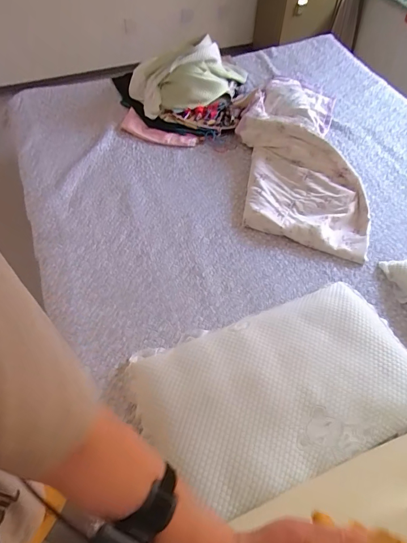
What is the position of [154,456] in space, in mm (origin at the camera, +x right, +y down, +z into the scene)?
(-55, 208, 397)

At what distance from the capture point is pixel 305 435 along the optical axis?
77.8cm

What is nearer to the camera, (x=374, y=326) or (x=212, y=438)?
(x=212, y=438)

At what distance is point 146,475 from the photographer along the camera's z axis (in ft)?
1.224

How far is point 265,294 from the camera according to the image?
3.599 feet

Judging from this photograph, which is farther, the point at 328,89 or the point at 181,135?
the point at 328,89

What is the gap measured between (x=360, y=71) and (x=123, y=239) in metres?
1.499

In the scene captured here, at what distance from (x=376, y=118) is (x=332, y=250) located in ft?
2.627

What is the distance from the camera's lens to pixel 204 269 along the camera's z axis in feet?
3.763

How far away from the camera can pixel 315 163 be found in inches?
49.37

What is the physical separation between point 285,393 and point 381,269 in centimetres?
57.5

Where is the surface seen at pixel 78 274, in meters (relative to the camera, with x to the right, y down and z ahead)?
(-0.398, 0.010, 1.126)

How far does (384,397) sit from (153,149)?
1.190 m

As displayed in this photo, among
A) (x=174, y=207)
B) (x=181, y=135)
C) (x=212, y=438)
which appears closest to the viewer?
(x=212, y=438)

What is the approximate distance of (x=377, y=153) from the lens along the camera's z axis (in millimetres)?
1427

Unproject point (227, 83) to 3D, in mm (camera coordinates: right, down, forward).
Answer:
(106, -825, 1552)

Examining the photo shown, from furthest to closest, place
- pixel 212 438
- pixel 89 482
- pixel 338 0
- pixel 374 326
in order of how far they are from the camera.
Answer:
pixel 338 0, pixel 374 326, pixel 212 438, pixel 89 482

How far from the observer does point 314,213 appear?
120.7cm

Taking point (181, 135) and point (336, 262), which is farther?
point (181, 135)

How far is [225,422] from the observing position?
0.791m

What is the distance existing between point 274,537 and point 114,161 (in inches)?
52.27

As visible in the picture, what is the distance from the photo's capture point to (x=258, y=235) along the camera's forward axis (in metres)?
1.219

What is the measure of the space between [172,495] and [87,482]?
9.4 centimetres
